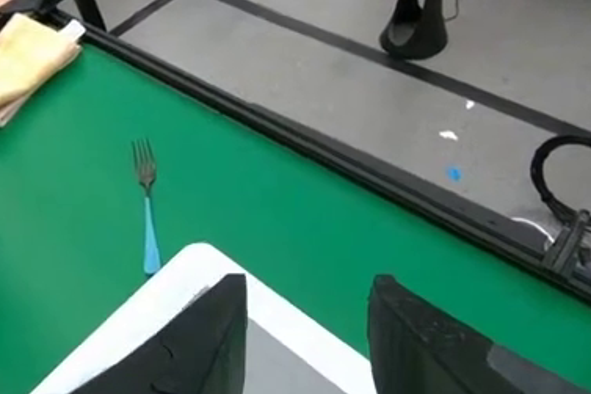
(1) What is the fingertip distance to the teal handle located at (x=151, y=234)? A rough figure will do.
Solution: 44 centimeters
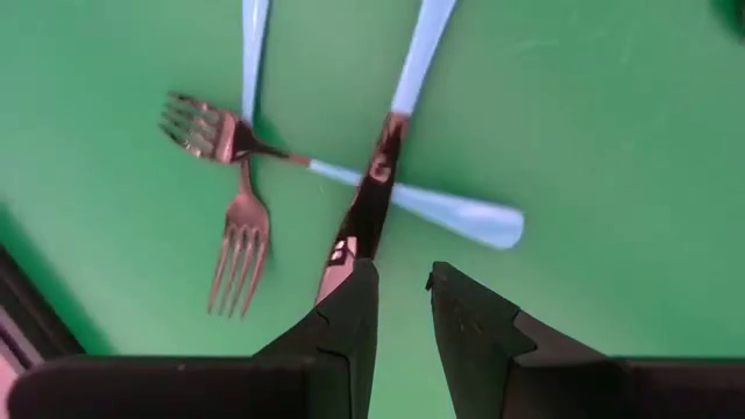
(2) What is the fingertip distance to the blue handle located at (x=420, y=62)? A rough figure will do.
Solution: 9 centimeters
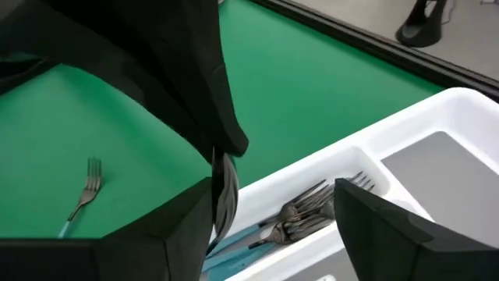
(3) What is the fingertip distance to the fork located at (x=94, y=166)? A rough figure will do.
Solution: 31 centimeters
